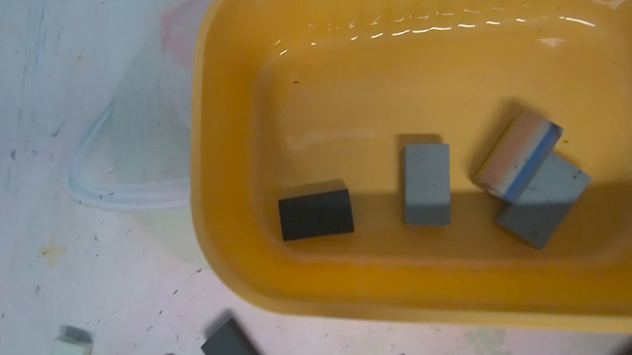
In image terms, to be aligned with the gripper, the grey-blue eraser seen at (538, 212) must travel to the left.
To line up with the gripper, the dark grey eraser seen at (427, 158) should be shifted sideways, as seen in the image, to the left.
The way the dark grey eraser seen at (427, 158) must go, vertically in the frame, to land at the grey-blue eraser seen at (538, 212) is down.
